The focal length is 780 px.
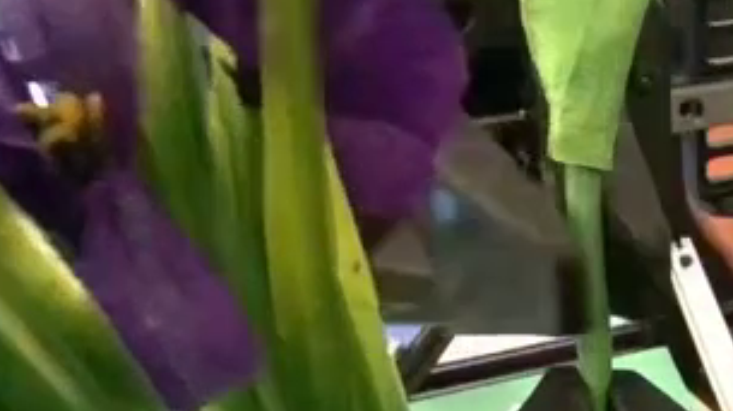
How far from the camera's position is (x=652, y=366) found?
0.549 m

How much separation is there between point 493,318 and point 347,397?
0.032 m

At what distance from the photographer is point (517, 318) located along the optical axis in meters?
0.115

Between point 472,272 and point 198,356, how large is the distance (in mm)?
44

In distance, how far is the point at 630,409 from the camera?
84mm

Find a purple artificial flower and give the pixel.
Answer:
(229, 99)

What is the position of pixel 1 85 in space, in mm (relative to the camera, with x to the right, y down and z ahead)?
(-41, -13, 101)

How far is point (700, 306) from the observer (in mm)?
517

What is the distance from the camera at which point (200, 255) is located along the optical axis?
0.333 feet

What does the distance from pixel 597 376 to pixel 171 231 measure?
2.19 inches

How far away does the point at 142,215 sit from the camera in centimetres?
10.0

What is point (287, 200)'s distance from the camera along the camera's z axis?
0.097 metres

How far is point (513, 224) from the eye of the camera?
111mm

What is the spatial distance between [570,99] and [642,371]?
502mm

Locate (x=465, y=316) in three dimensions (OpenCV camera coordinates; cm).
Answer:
(1.6, 1.8, 12.8)
